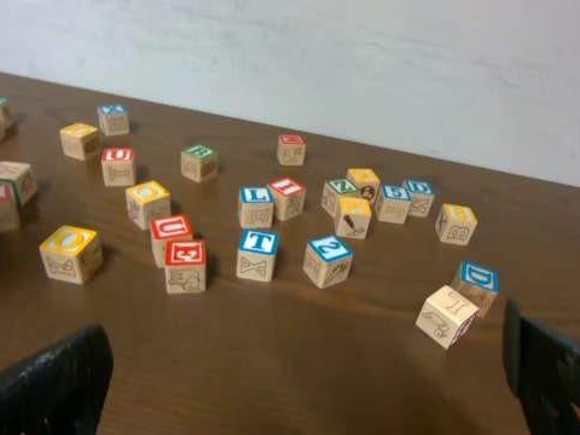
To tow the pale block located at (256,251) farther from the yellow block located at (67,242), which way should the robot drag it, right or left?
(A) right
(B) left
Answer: A
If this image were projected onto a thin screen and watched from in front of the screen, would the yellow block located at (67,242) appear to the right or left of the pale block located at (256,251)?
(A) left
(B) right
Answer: A
